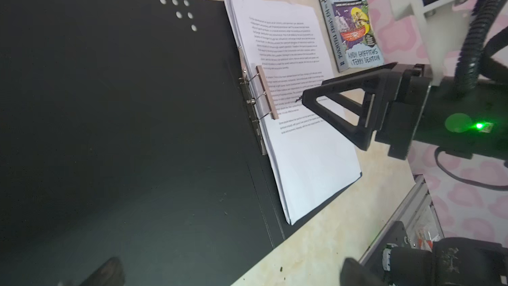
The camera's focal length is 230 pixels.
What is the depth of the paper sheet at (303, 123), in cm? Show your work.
Real size ~ 30.7 cm
Endpoints: (269, 1), (325, 199)
Size in pixels = sqrt((325 - 269)**2 + (199 - 1)**2) = 206 px
Depth = focal length * real size / size in pixels = 230 * 30.7 / 206 = 34.3 cm
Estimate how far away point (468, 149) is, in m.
0.184
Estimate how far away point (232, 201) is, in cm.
25.6
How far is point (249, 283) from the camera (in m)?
0.250
